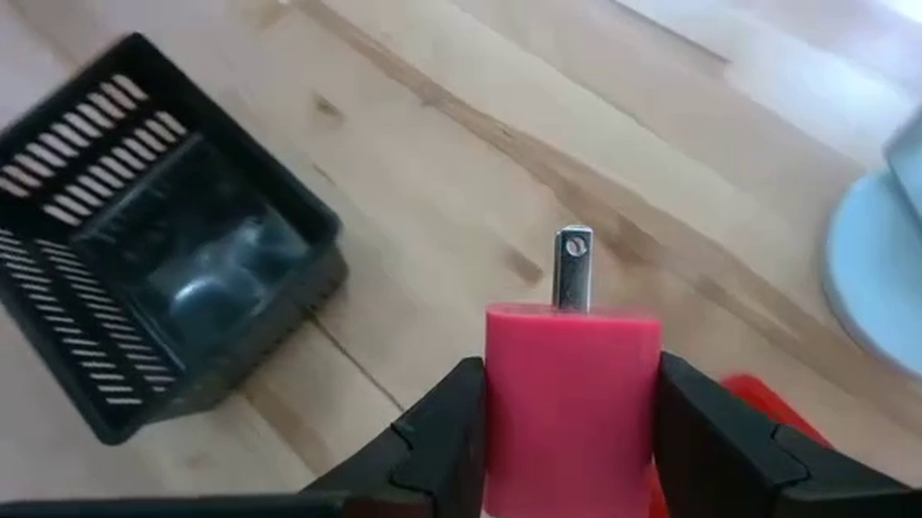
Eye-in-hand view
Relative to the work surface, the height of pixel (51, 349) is 54 mm.
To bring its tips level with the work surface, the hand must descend 120 mm.
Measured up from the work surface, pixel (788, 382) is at 0 mm.
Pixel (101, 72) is 51 mm above the work surface.
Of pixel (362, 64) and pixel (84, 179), pixel (84, 179) is higher.
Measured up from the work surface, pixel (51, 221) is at 19 mm.
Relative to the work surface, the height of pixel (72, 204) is 17 mm.
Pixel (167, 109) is 22 mm above the work surface.
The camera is 230 mm above the work surface.
